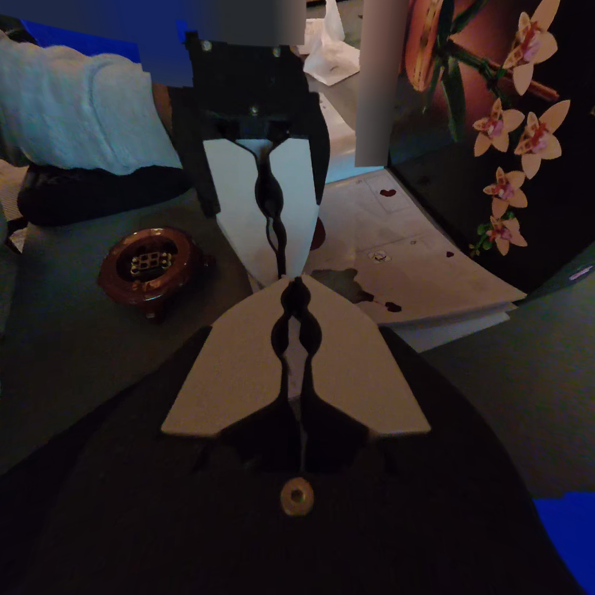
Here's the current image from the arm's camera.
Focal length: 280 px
the surface at (492, 132) distance from lens (mm): 185
depth at the surface at (519, 283) (mm): 201
distance camera to the surface at (581, 396) (mm): 177
farther target (the surface at (371, 357), the surface at (175, 218)): surface at (175, 218)
the surface at (525, 329)–the surface at (323, 41) distance (mm): 520
